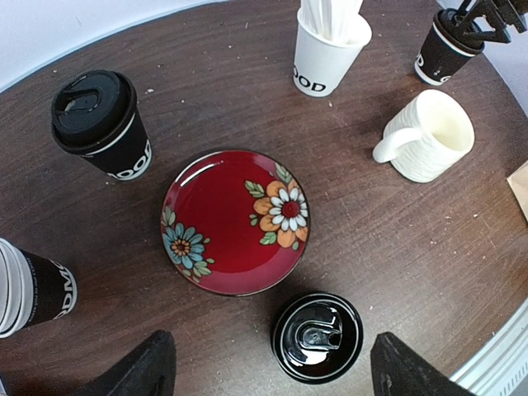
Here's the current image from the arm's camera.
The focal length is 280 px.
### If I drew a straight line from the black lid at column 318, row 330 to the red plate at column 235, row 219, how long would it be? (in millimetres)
About 143 mm apart.

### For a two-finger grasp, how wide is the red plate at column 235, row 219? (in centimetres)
Probably around 15.6 cm.

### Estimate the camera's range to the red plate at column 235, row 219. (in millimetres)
The depth is 296 mm.

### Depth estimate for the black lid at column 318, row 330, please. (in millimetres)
Maybe 248 mm.

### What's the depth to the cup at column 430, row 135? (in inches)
Around 10.4 in.

